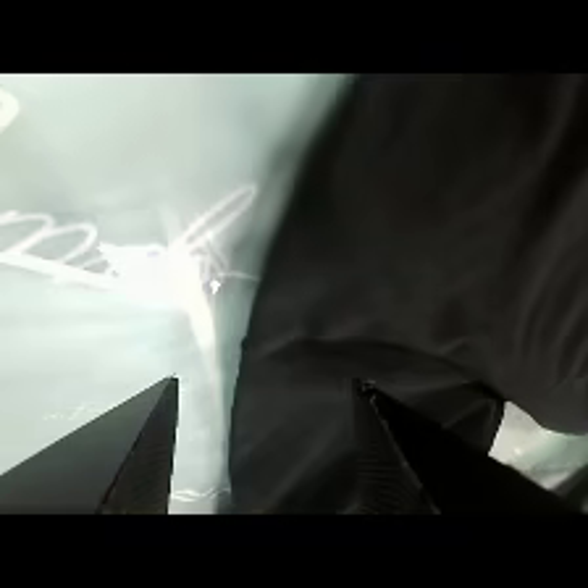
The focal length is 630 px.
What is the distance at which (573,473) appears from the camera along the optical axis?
756 millimetres

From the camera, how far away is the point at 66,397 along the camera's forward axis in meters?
0.209
